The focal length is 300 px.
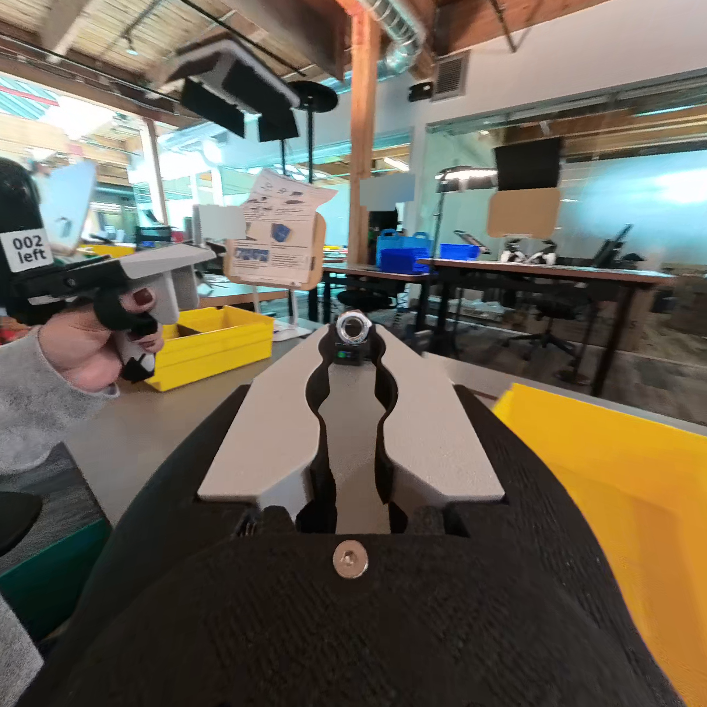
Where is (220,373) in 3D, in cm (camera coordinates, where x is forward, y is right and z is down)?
(65.9, -29.7, 4.4)

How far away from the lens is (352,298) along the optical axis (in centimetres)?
283.9

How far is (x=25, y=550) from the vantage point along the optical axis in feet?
3.14

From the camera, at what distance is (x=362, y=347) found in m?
0.73

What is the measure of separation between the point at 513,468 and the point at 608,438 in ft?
1.44

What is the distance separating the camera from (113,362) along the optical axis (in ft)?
0.91

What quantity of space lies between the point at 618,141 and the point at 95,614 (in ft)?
14.28

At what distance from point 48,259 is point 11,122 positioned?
7.39 m

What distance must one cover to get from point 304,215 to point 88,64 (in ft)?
21.68

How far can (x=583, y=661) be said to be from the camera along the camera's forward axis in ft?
0.13

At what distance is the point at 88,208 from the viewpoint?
68.3 centimetres

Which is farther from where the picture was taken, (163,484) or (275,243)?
(275,243)

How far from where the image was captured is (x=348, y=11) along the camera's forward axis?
2.60 meters

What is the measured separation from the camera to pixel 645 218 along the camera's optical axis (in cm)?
281.0

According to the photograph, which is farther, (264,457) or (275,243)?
(275,243)

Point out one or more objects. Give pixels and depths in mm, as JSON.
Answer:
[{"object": "paper stand", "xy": [279, 233], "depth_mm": 907}, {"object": "divided yellow bin", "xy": [214, 344], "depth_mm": 618}, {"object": "grey table", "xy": [160, 417], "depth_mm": 493}, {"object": "silver hex nut", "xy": [353, 328], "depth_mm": 149}]

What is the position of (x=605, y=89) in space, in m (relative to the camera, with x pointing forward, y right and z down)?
(2.736, 2.322, -2.437)

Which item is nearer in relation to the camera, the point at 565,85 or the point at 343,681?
the point at 343,681
